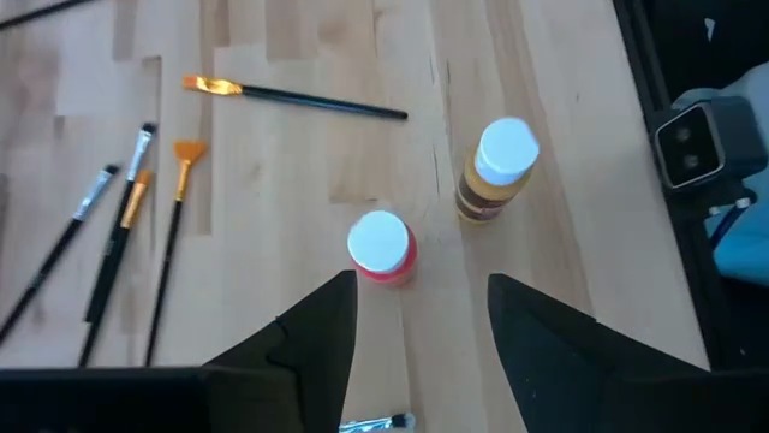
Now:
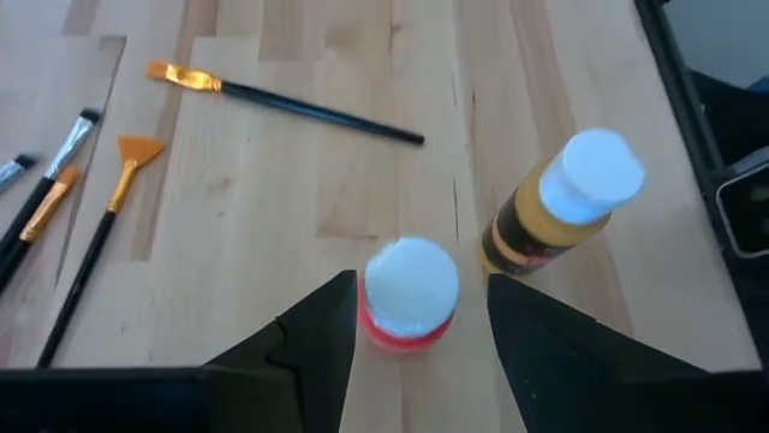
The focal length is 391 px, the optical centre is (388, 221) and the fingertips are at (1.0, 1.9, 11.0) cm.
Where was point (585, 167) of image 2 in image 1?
[500, 148]
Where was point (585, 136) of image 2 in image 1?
[497, 125]
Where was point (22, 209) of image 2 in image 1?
[117, 205]
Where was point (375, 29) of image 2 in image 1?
[360, 19]
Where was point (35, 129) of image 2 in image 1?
[110, 143]
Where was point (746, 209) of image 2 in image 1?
[674, 149]
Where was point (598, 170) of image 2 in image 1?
[509, 149]
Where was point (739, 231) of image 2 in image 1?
[670, 168]
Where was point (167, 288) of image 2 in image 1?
[228, 253]
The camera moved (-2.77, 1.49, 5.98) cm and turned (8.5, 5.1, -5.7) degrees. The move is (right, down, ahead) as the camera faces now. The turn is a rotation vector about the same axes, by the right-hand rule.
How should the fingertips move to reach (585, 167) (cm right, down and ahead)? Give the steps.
Same point in image 1: (500, 148)
Lens distortion: small
Without the rotation = (500, 148) rotated by (-8.5, -5.1, 5.7) degrees = (465, 217)
Parallax in x = 465 - 585 = -120 px
Pixels from centre = 465 - 388 = 77 px
Depth = (focal length * move right - pixels from centre * move ahead) / parallax = (391 * (-2.77) - 77 * 5.98) / (-120) = (-1083.07 - 460.46) / (-120) = -1543.53 / (-120) = 12.9 cm
Right of the camera = (x - centre x) * depth / focal length = (585 - 388) * 12.9 / 391 = 6.5 cm
Down from the camera = (y - centre y) * depth / focal length = (167 - 221) * 12.9 / 391 = -1.8 cm
From the fingertips = (right, down, depth) - fingertips = (6.5, -1.8, 12.9) - (1.0, 1.9, 11.0) = (5.5, -3.7, 1.9) cm
Between the fingers? no
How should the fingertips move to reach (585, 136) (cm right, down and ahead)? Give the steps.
Same point in image 1: (497, 125)
Lens distortion: small
Without the rotation = (497, 125) rotated by (-8.5, -5.1, 5.7) degrees = (464, 195)
Parallax in x = 464 - 585 = -121 px
Pixels from centre = 464 - 388 = 76 px
Depth = (focal length * move right - pixels from centre * move ahead) / parallax = (391 * (-2.77) - 76 * 5.98) / (-121) = (-1083.07 - 454.48) / (-121) = -1537.55 / (-121) = 12.7 cm
Right of the camera = (x - centre x) * depth / focal length = (585 - 388) * 12.7 / 391 = 6.4 cm
Down from the camera = (y - centre y) * depth / focal length = (136 - 221) * 12.7 / 391 = -2.8 cm
From the fingertips = (right, down, depth) - fingertips = (6.4, -2.8, 12.7) - (1.0, 1.9, 11.0) = (5.4, -4.7, 1.7) cm
Between the fingers? no
